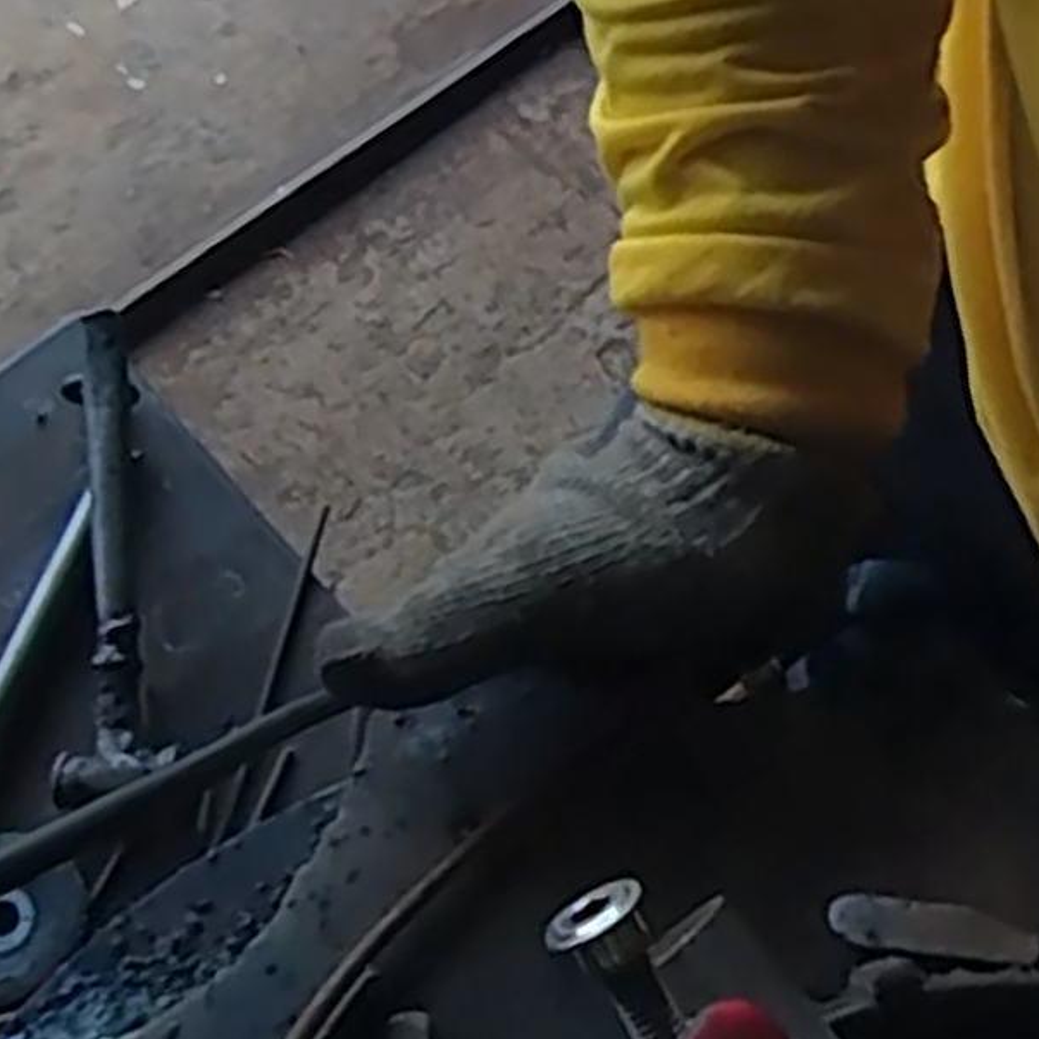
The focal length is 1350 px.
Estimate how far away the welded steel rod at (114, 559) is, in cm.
66.1
